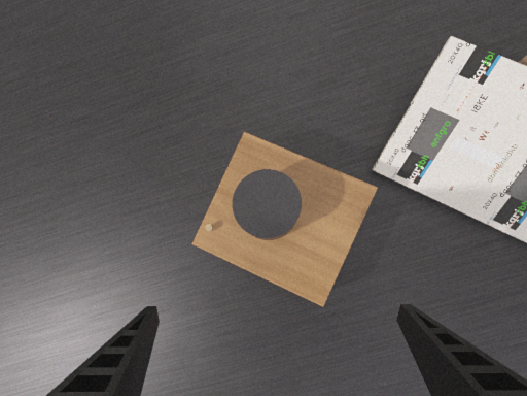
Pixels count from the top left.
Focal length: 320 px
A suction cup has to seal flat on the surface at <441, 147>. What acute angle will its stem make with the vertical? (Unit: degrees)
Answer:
21
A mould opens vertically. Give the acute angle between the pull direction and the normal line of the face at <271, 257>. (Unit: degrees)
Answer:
0
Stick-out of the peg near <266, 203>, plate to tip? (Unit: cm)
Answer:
3.2
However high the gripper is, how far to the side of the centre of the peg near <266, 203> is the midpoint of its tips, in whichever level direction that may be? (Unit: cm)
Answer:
4.8
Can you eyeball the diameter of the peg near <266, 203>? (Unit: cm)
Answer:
3.8
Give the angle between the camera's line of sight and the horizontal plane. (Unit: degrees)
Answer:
80
